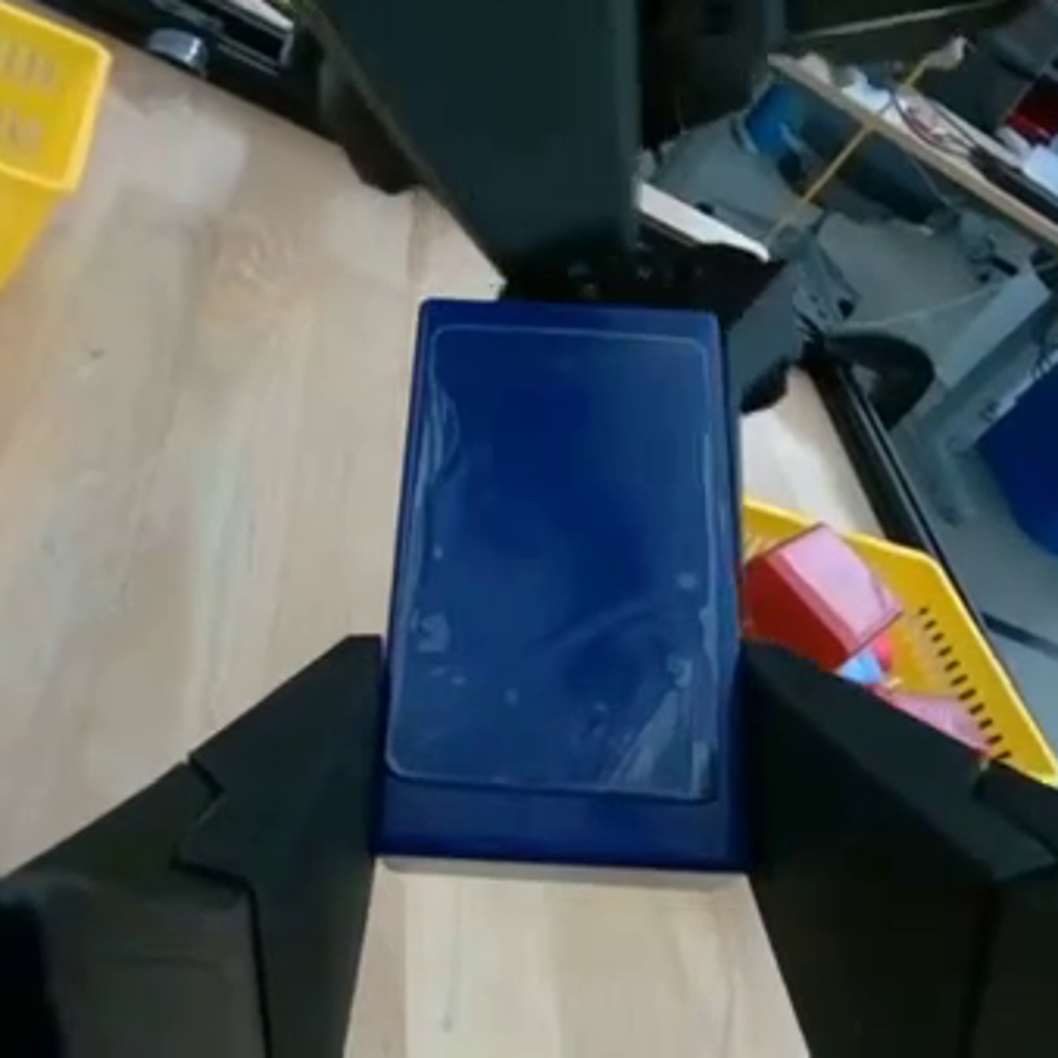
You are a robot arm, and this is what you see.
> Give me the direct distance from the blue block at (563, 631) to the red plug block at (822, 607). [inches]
Estimated: 10.5 in.
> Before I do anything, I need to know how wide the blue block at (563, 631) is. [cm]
Somewhere near 3.3 cm.
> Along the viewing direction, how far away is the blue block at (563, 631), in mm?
The blue block at (563, 631) sits about 95 mm away.
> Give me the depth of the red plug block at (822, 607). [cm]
That's 33.6 cm.
